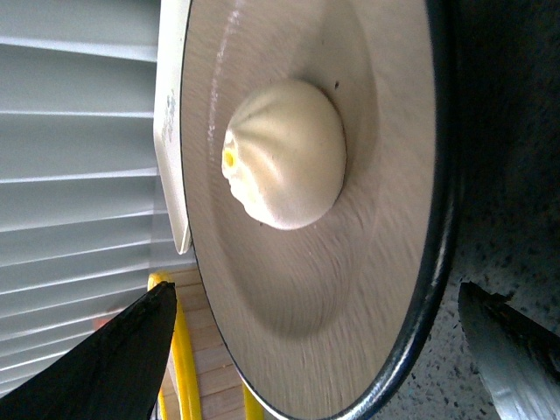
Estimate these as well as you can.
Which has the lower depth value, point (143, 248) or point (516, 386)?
point (516, 386)

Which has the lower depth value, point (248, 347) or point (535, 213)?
point (535, 213)

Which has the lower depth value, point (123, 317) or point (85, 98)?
point (123, 317)

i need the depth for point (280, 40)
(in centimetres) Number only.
16.1

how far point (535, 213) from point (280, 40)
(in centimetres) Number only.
12.6

